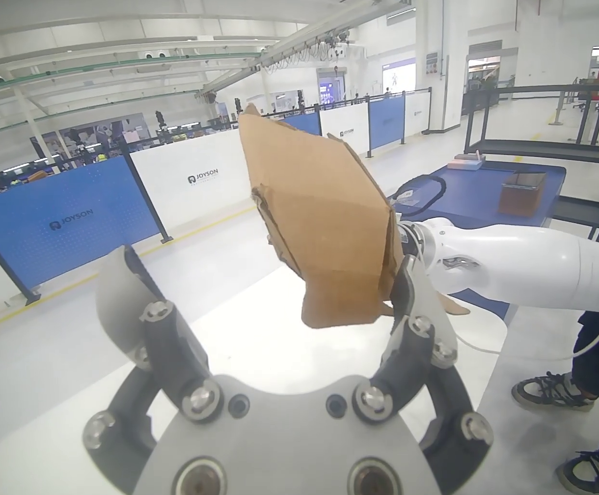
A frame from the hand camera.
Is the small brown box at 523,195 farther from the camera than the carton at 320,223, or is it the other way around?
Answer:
small brown box
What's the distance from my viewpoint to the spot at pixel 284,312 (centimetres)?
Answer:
61.9
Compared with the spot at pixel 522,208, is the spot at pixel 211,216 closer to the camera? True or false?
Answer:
false
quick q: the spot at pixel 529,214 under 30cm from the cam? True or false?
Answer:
false
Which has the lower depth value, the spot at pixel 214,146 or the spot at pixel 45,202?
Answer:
spot at pixel 45,202
